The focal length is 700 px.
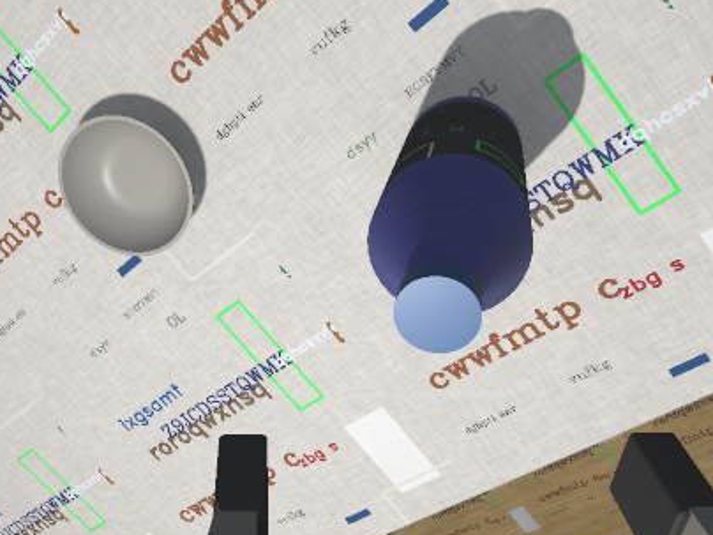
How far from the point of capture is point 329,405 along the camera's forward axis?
0.52 metres

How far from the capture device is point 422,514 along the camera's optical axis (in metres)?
0.55

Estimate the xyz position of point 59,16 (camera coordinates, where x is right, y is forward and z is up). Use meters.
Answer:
(-0.188, 0.430, 0.159)

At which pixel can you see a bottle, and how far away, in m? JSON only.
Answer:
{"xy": [452, 223], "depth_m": 0.265}

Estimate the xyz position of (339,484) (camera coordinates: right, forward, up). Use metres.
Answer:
(-0.014, 0.549, -0.172)

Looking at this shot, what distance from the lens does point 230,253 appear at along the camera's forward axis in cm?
47.9

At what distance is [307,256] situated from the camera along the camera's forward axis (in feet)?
1.54

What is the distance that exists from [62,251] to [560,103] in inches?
14.01

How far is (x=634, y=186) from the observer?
0.41m

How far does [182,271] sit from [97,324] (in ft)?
0.30

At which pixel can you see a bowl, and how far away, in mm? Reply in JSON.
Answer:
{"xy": [126, 186], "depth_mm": 467}

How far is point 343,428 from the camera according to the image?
52.5cm

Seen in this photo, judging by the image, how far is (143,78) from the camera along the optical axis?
43.7 cm

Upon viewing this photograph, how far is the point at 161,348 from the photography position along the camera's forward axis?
1.722 feet

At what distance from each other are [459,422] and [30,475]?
396 mm
